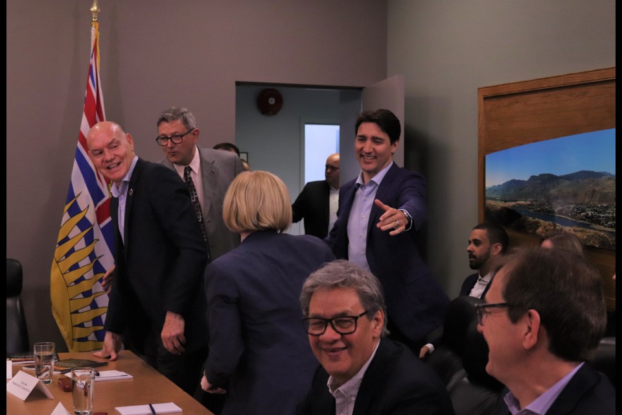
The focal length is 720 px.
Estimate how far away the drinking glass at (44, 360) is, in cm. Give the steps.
Endpoints: (44, 342), (46, 384)
Real span ≈ 14.5 cm
Apparent span = √((46 - 44)² + (384 - 342)²) = 42 px
Distance = focal length · real span / apparent span = 720 · 14.5 / 42 = 248.6 cm
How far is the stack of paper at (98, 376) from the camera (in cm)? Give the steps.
Endpoints: (69, 377), (128, 373)
Real span ≈ 21.1 cm
Apparent span = √((128 - 69)² + (377 - 373)²) = 59 px
Distance = focal length · real span / apparent span = 720 · 21.1 / 59 = 257.5 cm
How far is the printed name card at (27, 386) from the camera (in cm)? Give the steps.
Endpoints: (12, 377), (52, 399)
Real span ≈ 14.5 cm
Apparent span = √((52 - 12)² + (399 - 377)²) = 46 px
Distance = focal length · real span / apparent span = 720 · 14.5 / 46 = 227.0 cm
